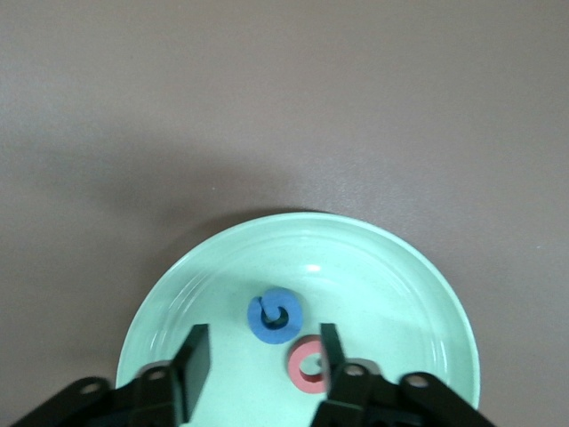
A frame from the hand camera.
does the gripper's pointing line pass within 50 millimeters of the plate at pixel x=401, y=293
No
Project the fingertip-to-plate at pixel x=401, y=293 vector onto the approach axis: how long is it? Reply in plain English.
I'd say 36 millimeters.
